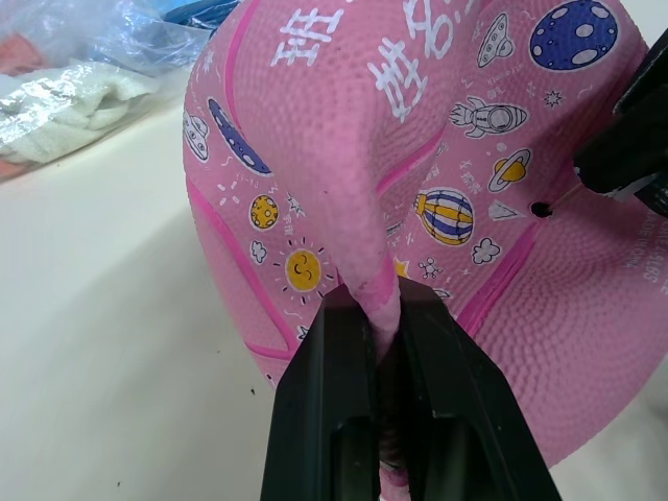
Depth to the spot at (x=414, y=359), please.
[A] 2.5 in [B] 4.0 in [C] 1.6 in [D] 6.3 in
A
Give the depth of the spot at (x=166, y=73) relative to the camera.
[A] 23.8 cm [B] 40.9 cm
B
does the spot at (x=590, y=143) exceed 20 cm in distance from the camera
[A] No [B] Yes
A
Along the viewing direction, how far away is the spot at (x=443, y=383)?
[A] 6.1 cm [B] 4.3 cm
A
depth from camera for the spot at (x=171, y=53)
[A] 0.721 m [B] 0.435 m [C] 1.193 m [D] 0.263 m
B
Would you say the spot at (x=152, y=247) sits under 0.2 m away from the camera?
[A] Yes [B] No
B
